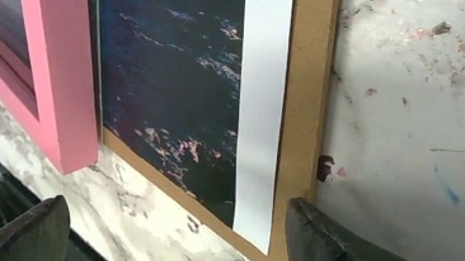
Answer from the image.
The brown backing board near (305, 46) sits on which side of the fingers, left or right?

Hmm, right.

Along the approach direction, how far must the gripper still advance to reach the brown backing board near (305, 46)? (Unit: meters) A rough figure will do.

Looks like 0.02m.

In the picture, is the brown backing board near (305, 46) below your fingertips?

No.

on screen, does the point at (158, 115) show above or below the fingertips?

The point at (158, 115) appears above the fingertips in the photo.

